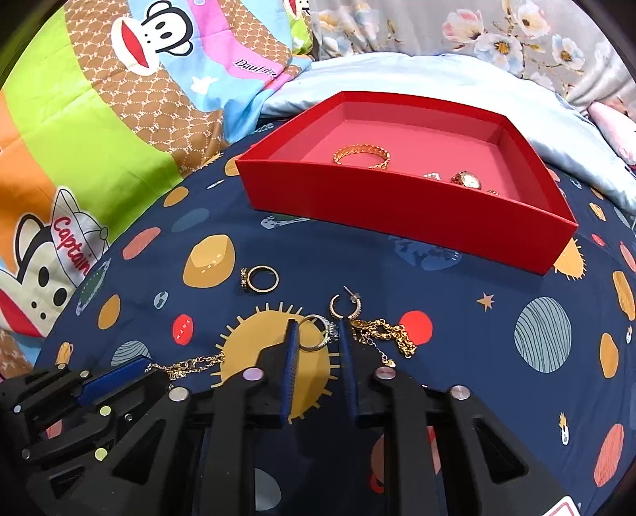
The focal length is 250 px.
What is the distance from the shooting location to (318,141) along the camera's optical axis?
271mm

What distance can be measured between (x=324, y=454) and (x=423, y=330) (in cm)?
8.0

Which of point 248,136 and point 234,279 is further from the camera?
point 248,136

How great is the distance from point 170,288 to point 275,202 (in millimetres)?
104

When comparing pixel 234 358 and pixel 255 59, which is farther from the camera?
pixel 255 59

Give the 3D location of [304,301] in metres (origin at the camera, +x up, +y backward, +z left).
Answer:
(-0.020, -0.141, 0.008)

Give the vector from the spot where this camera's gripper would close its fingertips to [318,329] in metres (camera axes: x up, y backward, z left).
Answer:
(0.003, 0.000, 0.001)

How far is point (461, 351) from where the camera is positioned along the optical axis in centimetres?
10.7

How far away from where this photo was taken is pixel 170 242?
194 millimetres

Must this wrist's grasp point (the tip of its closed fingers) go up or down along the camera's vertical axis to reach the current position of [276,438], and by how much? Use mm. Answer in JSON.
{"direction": "down", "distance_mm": 44}

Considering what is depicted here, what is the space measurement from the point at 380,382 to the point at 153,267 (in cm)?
19.6

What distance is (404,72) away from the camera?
0.469m

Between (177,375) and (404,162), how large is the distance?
0.261m

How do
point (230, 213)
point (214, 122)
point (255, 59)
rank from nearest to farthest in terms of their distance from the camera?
1. point (230, 213)
2. point (214, 122)
3. point (255, 59)

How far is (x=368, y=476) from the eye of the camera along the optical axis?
0.256 feet

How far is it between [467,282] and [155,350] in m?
0.201

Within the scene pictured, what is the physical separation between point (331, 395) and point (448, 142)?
0.303m

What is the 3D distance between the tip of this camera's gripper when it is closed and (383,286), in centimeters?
4.5

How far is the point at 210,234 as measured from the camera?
190 millimetres

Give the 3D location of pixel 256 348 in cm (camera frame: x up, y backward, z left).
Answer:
(-4.4, -12.6, 3.4)

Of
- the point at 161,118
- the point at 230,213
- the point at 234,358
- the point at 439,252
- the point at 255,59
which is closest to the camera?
the point at 234,358

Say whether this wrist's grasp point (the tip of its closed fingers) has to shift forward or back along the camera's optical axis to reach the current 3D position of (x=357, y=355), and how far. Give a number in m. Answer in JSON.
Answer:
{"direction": "back", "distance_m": 0.041}

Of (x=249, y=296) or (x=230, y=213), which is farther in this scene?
(x=230, y=213)

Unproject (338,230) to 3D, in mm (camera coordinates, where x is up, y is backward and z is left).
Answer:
(25, -169, -14)

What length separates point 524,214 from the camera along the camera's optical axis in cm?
9.9

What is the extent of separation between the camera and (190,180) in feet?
0.908

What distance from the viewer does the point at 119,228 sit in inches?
9.14
